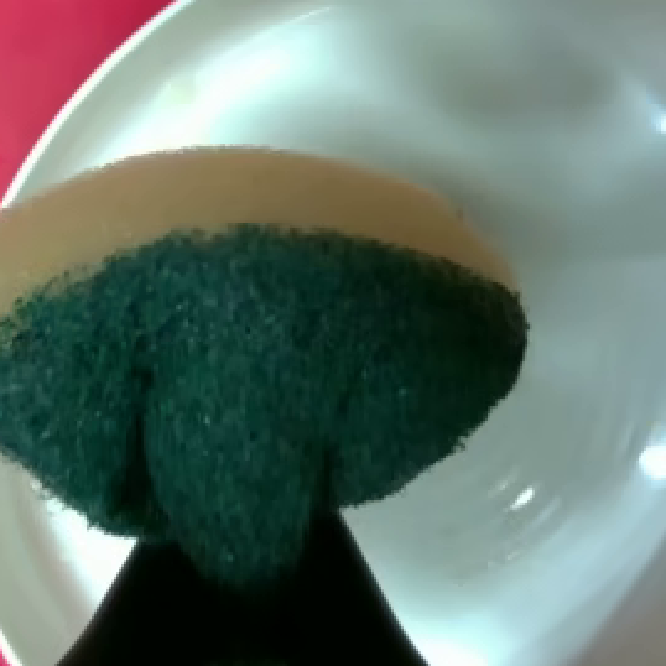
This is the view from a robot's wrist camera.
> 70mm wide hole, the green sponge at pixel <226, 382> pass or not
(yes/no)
Yes
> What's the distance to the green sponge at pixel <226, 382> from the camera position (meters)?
Somewhere near 0.071m.
